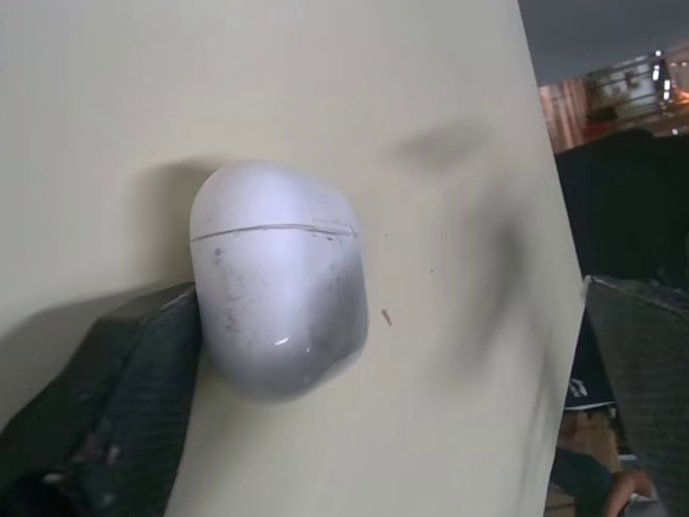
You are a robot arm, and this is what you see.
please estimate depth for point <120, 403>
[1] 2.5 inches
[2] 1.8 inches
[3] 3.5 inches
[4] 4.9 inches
[1]

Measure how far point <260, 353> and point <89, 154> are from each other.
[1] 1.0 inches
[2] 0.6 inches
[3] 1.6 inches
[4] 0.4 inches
[3]

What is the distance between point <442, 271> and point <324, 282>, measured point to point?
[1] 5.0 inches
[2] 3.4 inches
[1]

